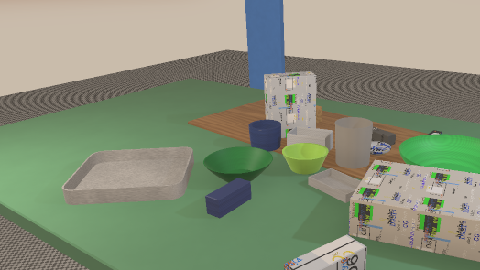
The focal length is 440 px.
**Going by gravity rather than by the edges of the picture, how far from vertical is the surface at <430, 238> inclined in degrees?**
about 0°

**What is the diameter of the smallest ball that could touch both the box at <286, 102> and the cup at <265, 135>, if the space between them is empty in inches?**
about 0.2 inches

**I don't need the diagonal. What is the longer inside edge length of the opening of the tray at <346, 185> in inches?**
about 2.9 inches

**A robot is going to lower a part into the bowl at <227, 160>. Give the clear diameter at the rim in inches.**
about 4.1 inches

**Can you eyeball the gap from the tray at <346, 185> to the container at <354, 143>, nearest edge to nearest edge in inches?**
about 1.3 inches

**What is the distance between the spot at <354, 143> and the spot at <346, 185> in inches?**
about 2.9 inches

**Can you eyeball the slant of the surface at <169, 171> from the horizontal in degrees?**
about 0°

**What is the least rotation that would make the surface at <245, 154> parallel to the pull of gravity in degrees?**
about 42°

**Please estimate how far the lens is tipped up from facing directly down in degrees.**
about 71°

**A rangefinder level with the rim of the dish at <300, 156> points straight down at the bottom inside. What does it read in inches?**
about 1.0 inches

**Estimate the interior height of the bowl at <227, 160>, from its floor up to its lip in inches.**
about 1.1 inches

